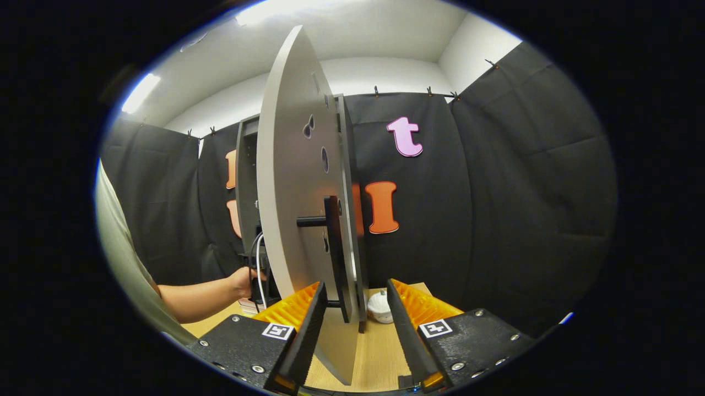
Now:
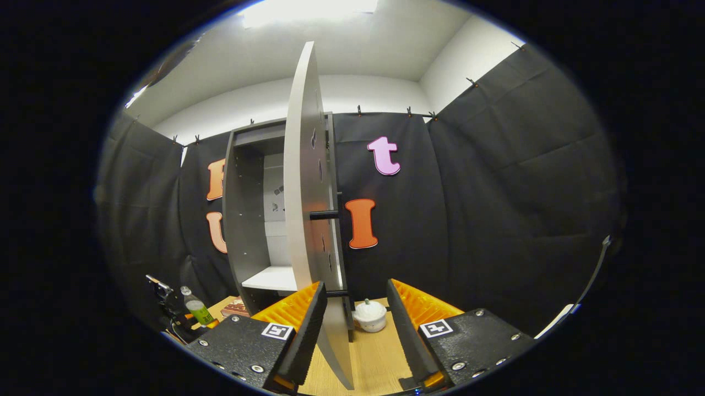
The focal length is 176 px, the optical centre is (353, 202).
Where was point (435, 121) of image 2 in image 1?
[458, 101]
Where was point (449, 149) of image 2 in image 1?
[474, 131]
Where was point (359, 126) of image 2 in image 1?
[377, 106]
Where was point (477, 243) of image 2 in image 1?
[500, 233]
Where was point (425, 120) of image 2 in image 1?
[447, 100]
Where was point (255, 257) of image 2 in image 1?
hidden
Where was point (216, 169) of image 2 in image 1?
[233, 158]
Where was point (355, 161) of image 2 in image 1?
[374, 143]
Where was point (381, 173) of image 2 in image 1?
[403, 154]
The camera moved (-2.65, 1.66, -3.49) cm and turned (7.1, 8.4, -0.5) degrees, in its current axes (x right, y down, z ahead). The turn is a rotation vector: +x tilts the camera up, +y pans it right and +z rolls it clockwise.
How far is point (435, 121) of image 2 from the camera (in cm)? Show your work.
In image 1: (458, 101)
Lens distortion: too large to triangulate
Depth ~ 103.5 cm
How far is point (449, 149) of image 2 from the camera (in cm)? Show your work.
In image 1: (474, 131)
Lens distortion: too large to triangulate
Depth ~ 94.4 cm
